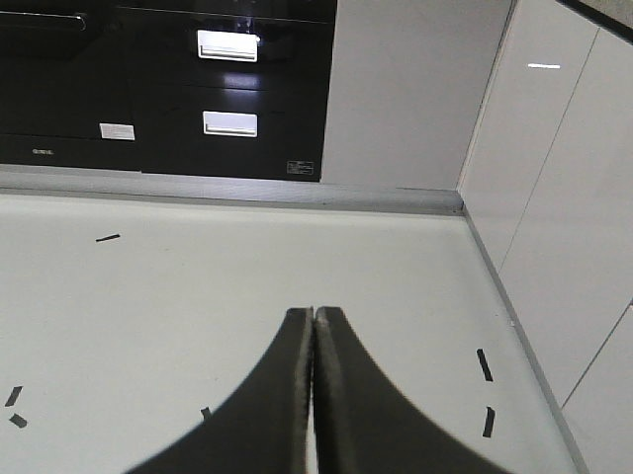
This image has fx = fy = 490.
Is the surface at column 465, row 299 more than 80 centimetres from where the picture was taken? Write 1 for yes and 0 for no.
1
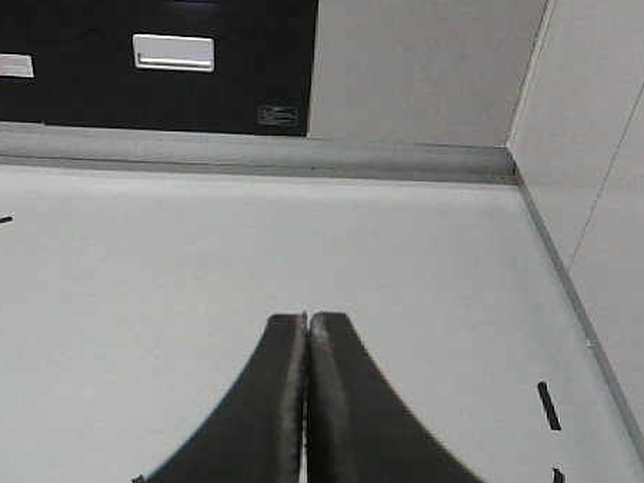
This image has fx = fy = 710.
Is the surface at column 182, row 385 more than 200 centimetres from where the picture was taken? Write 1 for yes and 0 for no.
0
